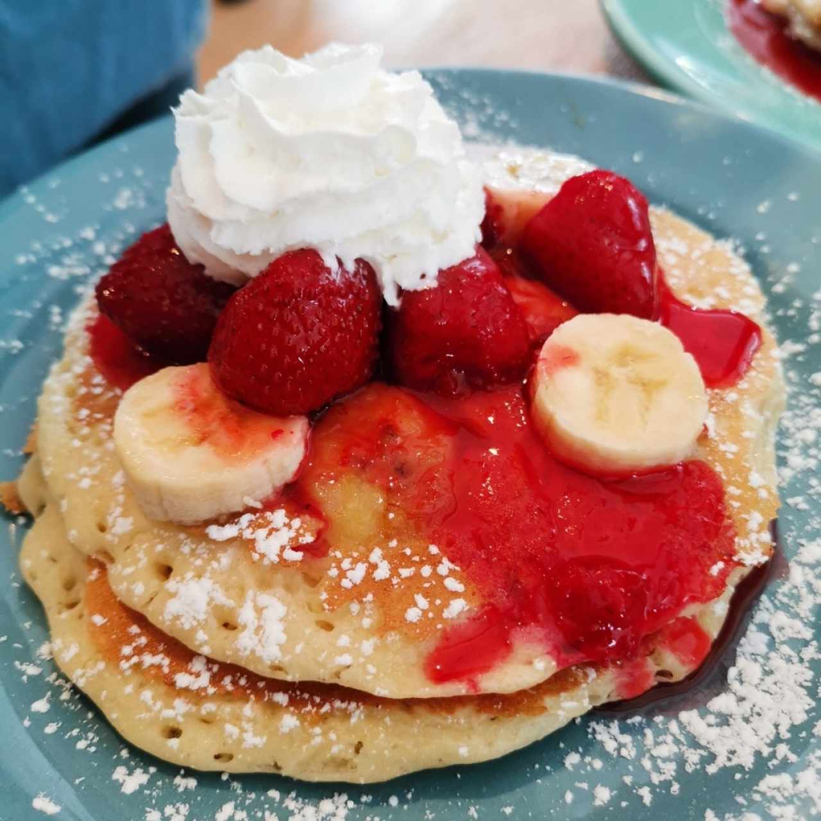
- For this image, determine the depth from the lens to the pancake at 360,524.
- 9 inches.
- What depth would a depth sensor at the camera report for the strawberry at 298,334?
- 8 inches.
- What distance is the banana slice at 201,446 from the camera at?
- 9 inches.
